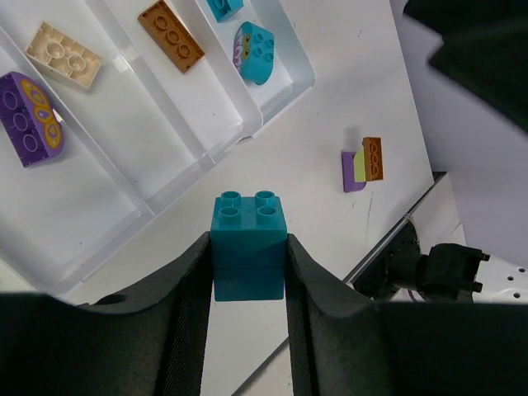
**To slide the orange-brown brick at x=160, y=22 away from the teal lego at x=253, y=47, which way do I push it, left or right, from the camera's view?**
left

**First claim: the teal lego at x=253, y=47 is nearer the camera than the purple brick at x=34, y=129. Second claim: the purple brick at x=34, y=129 is nearer the camera than the teal lego at x=253, y=47. Which is true, the second claim or the first claim?**
the second claim

**A puck slides from the orange-brown brick at x=160, y=22 horizontally toward the left border of the image. Will it go over the image's central vertical line?**
no

**Towing the teal lego at x=253, y=47 and the purple brick at x=34, y=129 away from the lens together, is the purple brick at x=34, y=129 the trailing one?**
yes

**Suppose a robot must pull the white tray at x=151, y=127, not push it, so it lines up with the image centre. Which side of the white tray at x=151, y=127 should the gripper hold, left or right?**
right

**Nudge the purple brick at x=34, y=129 a little rightward in the picture: are the teal lego at x=253, y=47 and the purple brick at x=34, y=129 then further apart or closer together?**
closer together

